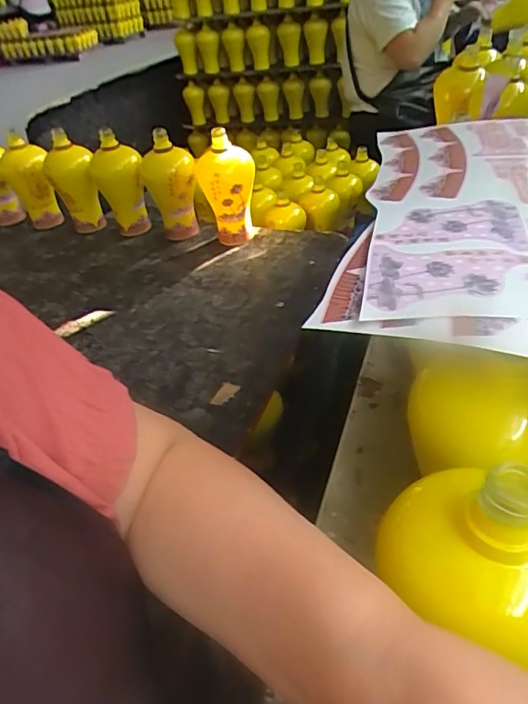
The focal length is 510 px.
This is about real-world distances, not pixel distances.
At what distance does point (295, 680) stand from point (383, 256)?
302mm

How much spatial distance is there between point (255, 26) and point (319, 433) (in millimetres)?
1313

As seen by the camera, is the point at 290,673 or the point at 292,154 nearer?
the point at 290,673

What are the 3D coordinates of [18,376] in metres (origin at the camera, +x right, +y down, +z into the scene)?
(-0.117, 0.012, 0.242)

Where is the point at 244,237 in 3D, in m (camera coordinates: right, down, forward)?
(-0.039, -0.229, 1.019)

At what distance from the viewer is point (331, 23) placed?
1.48m

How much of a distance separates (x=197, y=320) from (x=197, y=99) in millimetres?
1485

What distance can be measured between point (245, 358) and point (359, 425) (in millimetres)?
258

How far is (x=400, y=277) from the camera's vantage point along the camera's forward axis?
0.38 metres

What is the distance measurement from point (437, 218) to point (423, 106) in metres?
1.24

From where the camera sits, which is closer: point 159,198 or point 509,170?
point 509,170

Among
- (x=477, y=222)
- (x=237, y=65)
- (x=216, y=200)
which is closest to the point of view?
(x=477, y=222)

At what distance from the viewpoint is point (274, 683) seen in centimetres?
23.1

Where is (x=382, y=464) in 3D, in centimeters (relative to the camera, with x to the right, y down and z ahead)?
(11.7, 11.0, 50.0)

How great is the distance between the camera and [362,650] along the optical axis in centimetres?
18.1

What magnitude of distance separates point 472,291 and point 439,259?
52mm

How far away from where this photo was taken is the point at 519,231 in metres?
0.40

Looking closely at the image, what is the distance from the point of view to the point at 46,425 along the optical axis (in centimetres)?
25.3

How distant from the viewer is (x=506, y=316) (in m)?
0.32

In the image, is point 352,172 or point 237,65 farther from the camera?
point 237,65

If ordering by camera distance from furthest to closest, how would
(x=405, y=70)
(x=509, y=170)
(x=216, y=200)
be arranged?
1. (x=405, y=70)
2. (x=216, y=200)
3. (x=509, y=170)

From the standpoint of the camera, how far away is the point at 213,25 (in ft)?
5.40

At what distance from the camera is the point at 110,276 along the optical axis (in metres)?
1.00
